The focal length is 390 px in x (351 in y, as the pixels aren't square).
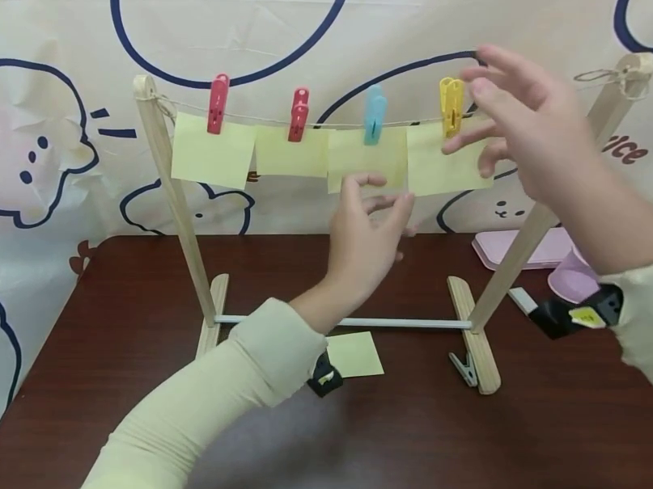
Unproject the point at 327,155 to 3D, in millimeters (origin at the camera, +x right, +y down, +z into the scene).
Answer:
(0, -95, 377)

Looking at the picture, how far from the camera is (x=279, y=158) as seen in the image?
38.5 centimetres

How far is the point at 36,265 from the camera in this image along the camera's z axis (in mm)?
550

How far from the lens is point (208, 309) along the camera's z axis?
1.937ft

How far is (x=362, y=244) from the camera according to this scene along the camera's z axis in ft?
1.121

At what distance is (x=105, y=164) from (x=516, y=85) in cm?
59.6

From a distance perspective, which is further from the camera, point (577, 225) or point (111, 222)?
point (111, 222)

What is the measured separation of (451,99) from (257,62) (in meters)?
0.269

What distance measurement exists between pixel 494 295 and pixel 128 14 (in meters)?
0.624

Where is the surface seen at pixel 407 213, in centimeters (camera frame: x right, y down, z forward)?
(7.1, -3.1, 36.3)

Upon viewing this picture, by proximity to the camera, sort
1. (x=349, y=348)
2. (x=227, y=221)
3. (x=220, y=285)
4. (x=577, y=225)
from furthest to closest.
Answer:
(x=227, y=221)
(x=220, y=285)
(x=349, y=348)
(x=577, y=225)

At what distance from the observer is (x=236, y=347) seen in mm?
303

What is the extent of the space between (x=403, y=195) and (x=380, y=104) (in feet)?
0.302

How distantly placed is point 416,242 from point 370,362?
1.139ft

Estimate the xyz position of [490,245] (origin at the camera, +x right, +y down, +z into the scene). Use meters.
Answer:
(0.301, 0.001, 0.783)

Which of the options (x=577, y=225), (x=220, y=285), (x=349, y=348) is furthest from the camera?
(x=220, y=285)

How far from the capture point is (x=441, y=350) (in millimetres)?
644

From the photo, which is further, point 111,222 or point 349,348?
point 111,222

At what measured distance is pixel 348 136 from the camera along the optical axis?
366 millimetres

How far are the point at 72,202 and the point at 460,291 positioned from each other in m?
0.696

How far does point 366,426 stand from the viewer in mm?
546

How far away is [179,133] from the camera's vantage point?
0.341 metres

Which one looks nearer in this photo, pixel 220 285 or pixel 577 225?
pixel 577 225
